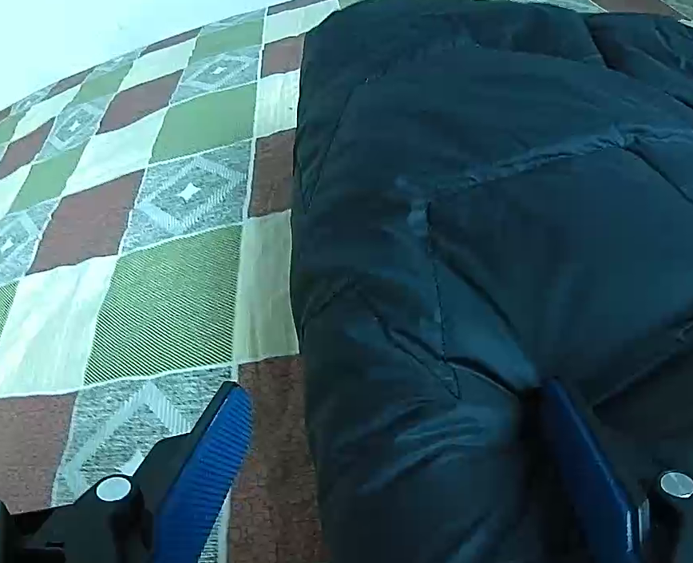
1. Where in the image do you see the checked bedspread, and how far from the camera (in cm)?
column 77, row 267, 32.1 centimeters
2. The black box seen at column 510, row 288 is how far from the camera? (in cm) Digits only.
no black box in view
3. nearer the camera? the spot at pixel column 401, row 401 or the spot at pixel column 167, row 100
spot at pixel column 401, row 401
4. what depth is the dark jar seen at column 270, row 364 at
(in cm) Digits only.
no dark jar in this image
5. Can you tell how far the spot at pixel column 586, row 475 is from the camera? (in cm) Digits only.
7.5
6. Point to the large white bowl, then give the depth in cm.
large white bowl not found
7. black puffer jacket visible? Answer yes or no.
yes
